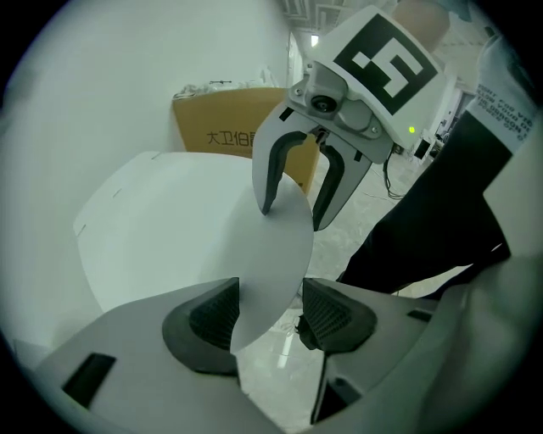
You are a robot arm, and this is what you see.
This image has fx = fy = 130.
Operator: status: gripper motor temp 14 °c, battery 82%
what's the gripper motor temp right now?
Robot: 14 °c
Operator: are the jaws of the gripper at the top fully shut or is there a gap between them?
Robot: there's a gap between them, so they're not fully shut.
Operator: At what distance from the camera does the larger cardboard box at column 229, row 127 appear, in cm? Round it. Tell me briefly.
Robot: 53 centimetres from the camera.
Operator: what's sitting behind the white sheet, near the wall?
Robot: a cardboard box with dark writing on it is behind the white sheet.
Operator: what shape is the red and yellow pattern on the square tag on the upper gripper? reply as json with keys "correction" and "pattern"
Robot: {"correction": "the tag is black and white, not red and yellow", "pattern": "blocky squares"}
